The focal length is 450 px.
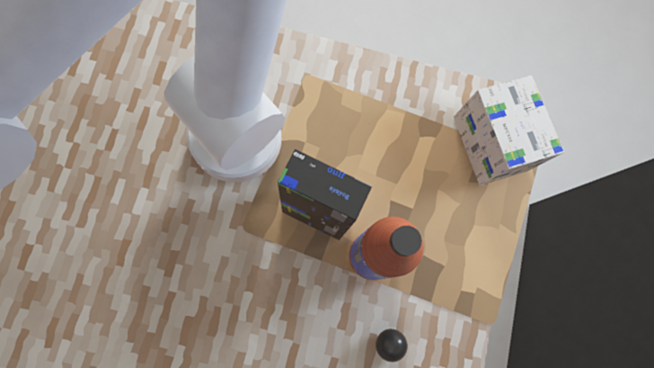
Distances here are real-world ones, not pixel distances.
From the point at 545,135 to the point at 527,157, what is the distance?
0.134ft

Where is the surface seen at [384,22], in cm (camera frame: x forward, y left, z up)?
(143.9, -17.8, 50.9)

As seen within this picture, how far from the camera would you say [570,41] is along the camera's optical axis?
147.0 cm

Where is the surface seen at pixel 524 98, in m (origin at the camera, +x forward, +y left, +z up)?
(0.613, -0.264, 0.114)

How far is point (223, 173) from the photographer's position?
622 millimetres

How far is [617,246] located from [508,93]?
51.6 centimetres

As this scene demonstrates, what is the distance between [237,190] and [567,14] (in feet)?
4.46

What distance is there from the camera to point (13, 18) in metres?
0.28

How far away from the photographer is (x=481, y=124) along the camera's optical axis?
0.63 meters

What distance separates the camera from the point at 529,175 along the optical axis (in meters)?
0.69

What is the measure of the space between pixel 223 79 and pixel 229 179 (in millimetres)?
215

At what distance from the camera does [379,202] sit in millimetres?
664

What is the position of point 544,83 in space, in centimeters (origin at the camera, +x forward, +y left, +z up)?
(142.9, -68.1, 31.4)

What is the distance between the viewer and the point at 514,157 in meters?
0.59

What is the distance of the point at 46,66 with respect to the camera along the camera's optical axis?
1.034 feet

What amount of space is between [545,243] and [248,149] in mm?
935

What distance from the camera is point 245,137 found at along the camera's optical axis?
0.52 meters
